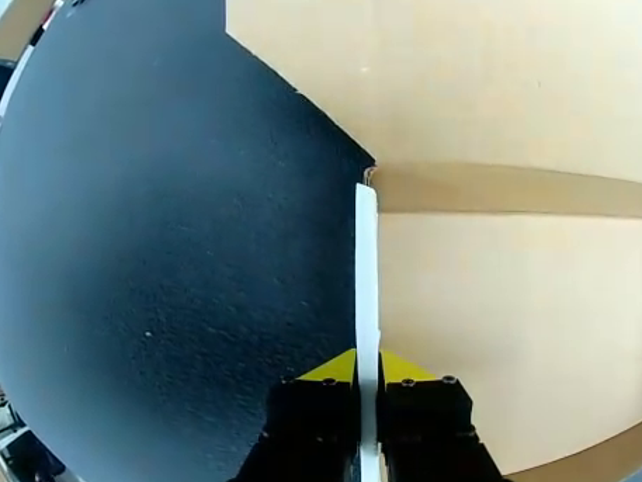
(1) camera to point (148, 295) distance pls
In centimeters, please. No need to be exact. Don't use digits.
Solution: Thirteen centimetres.
(2) I want to know how far point (158, 245) is from the camera. In centimeters, please. No need to be exact. Don't use digits.
Solution: Thirteen centimetres.
(3) Looking at this photo, what's the depth of point (136, 200) in centimeters? No need to be exact. Don't use digits.
Solution: Thirteen centimetres.
(4) From the camera, how far is point (597, 196) in centimeters? No need to be exact. Don't use digits.
Solution: Nine centimetres.
